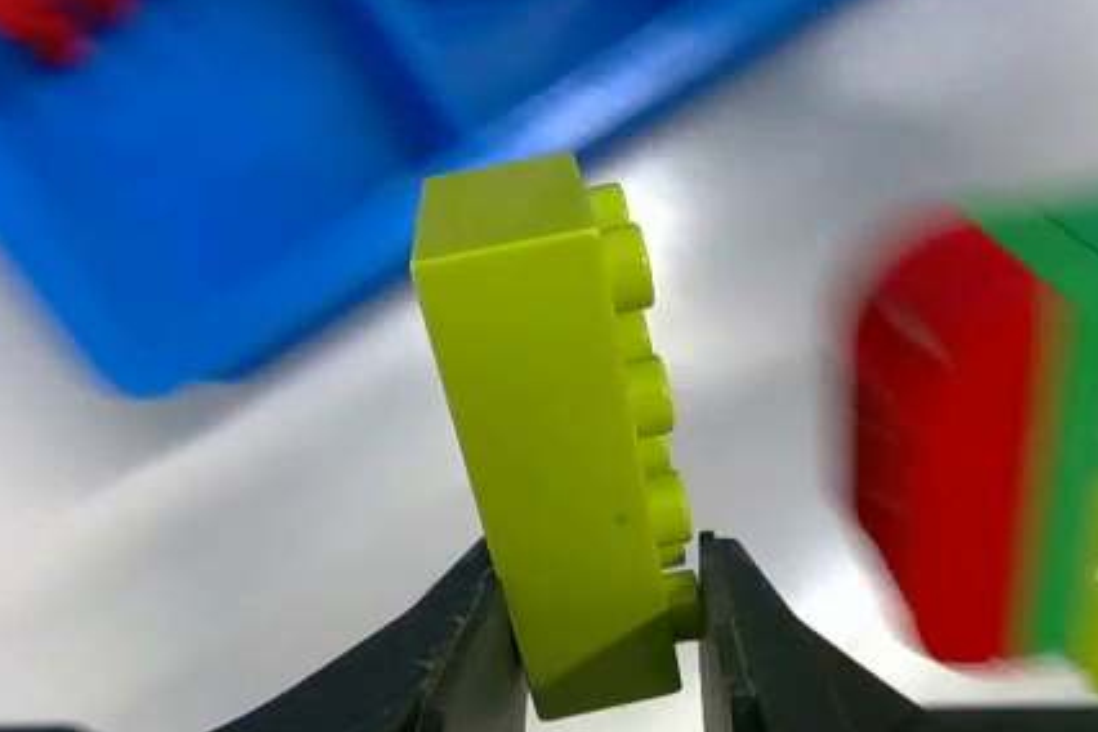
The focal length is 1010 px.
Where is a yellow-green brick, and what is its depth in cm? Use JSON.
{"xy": [529, 259], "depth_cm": 10.0}
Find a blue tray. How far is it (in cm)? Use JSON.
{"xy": [202, 192], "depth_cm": 26.7}
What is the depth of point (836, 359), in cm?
31.2
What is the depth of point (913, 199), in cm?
31.7
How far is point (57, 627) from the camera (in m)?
0.265
